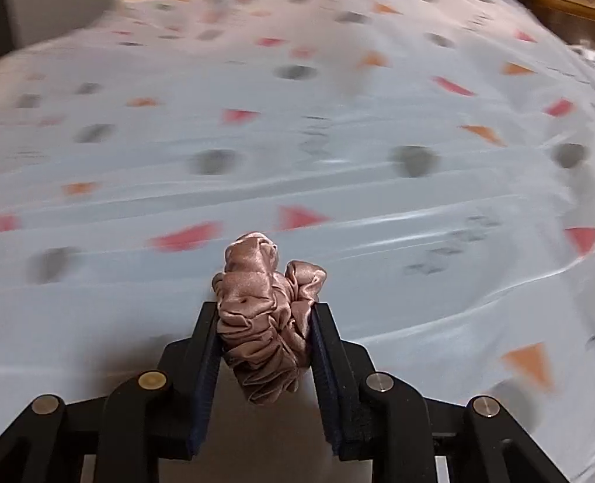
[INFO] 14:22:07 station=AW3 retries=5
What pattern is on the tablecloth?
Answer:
It has scattered triangles, round spots and squiggly marks.
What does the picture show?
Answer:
A gripper's two fingers are around a shiny, bunched-up scrunchie above a table covered with a patterned cloth.
which one is more distant the spot near (324, 137) or the surface at (344, 7)
Answer:
surface at (344, 7)
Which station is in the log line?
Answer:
The station is AW3.
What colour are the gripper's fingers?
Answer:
The gripper's fingers are black.
